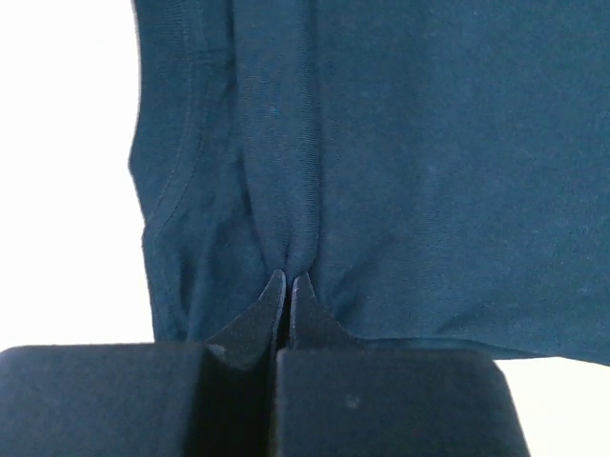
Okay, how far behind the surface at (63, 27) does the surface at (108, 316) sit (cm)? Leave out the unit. 2.2
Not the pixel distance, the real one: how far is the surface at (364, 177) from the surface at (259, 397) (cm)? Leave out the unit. 10.2
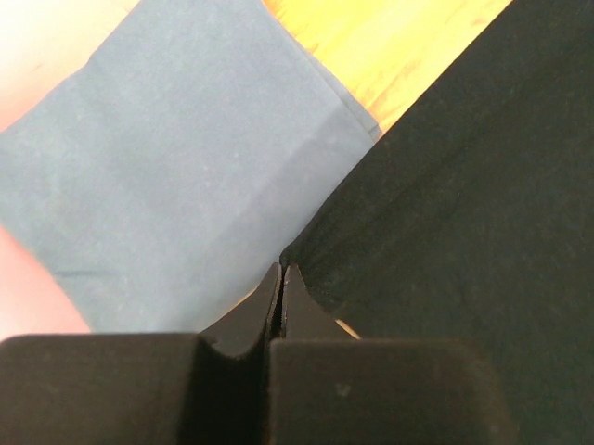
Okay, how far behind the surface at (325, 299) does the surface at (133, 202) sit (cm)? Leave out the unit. 3.4
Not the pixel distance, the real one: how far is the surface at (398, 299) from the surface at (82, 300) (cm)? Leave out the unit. 22.2
